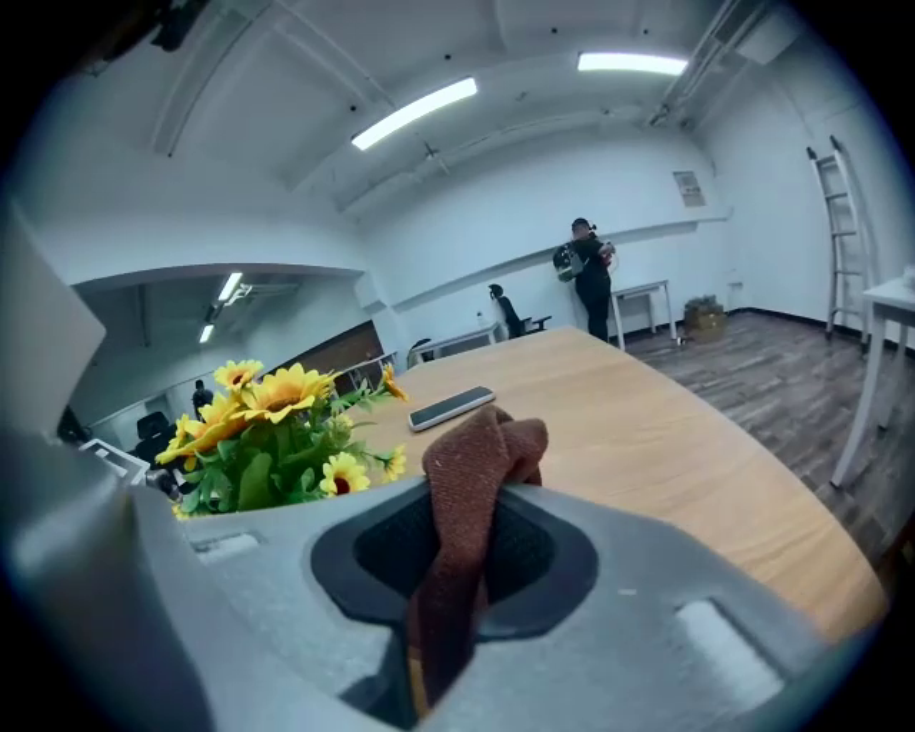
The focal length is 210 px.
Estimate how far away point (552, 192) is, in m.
2.214
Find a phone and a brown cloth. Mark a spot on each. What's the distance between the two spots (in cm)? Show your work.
Phone: at (468, 401), depth: about 41.2 cm
Brown cloth: at (462, 522), depth: about 8.2 cm
Offset in the image plane: about 1.4 cm
Depth offset = 41.2 - 8.2 = 33.0 cm
Straight-line distance = sqrt(offset in the image plane^2 + depth offset^2) = sqrt(1.4^2 + 33.0^2) = 33.0 cm
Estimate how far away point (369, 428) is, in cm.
48.4
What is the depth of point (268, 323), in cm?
424.6
